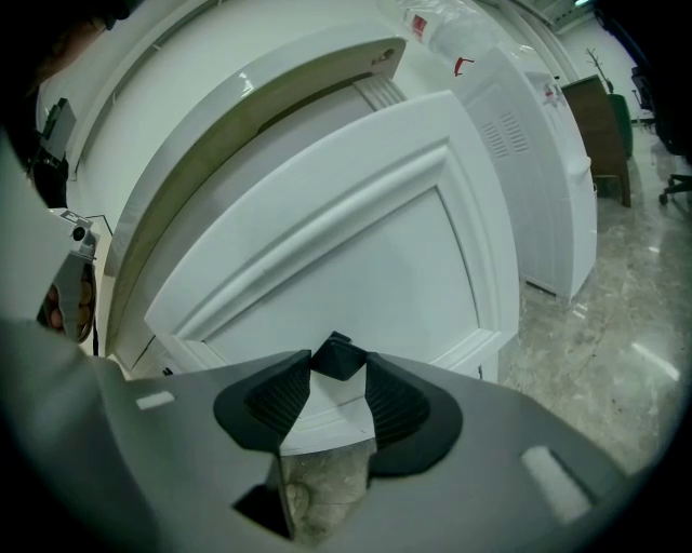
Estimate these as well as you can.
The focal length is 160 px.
Q: What distance is there between the spot at (220, 197) and the spot at (289, 150)? I need it in meters. Digits only.
A: 0.096
Q: Where along the depth axis is the spot at (266, 139), counting from the camera? I need it in meters. Digits only.
A: 0.145
Q: Can you tell how far the spot at (211, 186) is from the camera? I need it in meters. Digits only.
A: 0.150
Q: Camera-to-spot at (289, 150) range? I need it in meters. Digits only.
A: 0.151
Q: So how far away from us is the spot at (220, 197) in this picture? I need it in meters. Digits only.
A: 0.154
Q: Report the depth value at the spot at (209, 200). I need it in meters. Digits only.
A: 0.154
Q: Camera-to-spot at (291, 144) range? I need it in meters. Digits only.
A: 0.149
